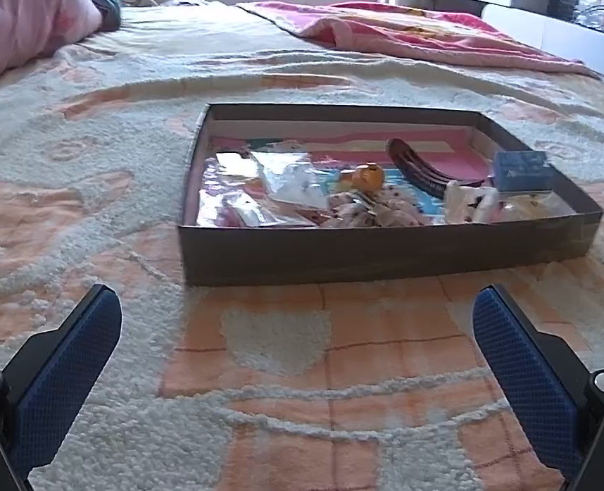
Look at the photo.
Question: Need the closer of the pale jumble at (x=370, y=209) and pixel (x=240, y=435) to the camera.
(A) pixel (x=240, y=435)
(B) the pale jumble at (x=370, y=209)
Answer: A

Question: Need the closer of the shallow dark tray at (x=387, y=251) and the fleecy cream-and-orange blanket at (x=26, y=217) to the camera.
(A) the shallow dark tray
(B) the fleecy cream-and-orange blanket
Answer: A

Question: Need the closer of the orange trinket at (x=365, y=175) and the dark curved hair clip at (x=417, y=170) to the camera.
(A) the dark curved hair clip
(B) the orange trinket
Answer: B

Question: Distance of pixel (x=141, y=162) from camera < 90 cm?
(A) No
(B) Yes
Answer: B

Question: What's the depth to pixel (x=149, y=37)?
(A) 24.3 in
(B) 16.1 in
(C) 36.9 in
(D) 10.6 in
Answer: C

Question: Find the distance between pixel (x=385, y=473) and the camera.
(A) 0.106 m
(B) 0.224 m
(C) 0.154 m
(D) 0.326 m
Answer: C

